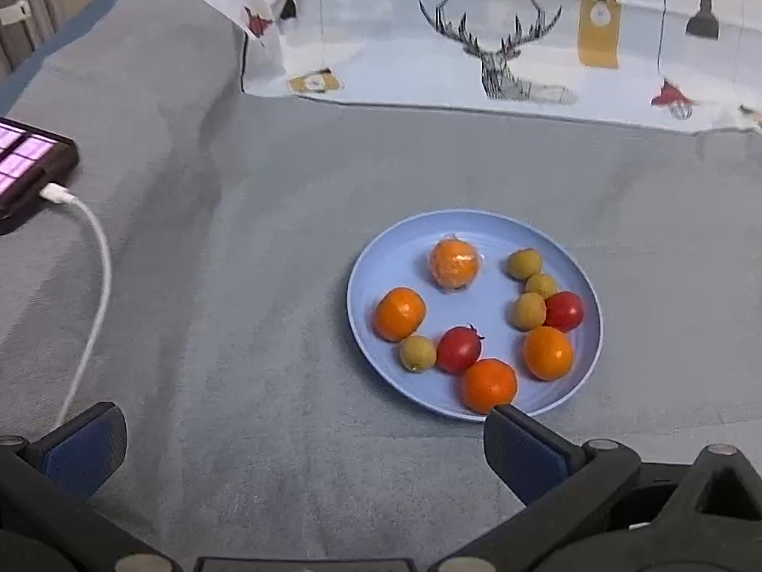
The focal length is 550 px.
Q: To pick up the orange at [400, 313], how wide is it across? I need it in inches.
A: 1.3in
